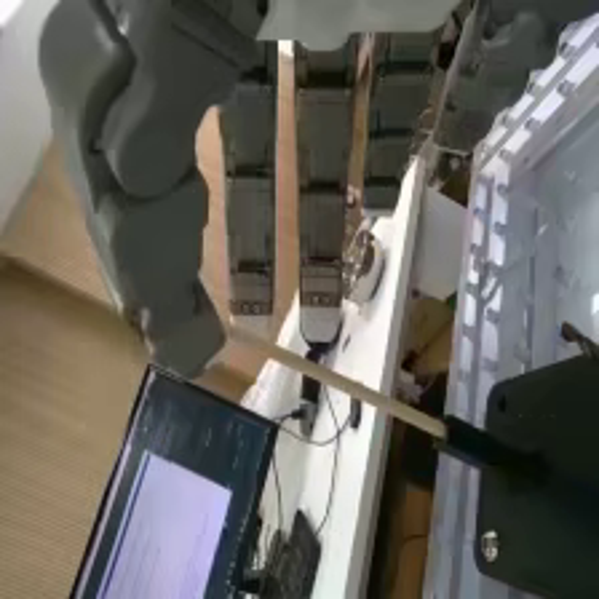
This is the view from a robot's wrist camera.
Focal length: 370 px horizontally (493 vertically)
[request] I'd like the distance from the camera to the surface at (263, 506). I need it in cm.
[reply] 109.3
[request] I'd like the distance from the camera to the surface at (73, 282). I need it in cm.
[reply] 230.4
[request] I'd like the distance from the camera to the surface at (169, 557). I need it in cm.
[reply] 77.0
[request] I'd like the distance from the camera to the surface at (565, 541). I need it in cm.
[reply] 13.2
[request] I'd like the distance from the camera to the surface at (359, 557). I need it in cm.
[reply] 47.9
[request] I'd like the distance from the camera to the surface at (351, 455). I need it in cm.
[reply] 57.6
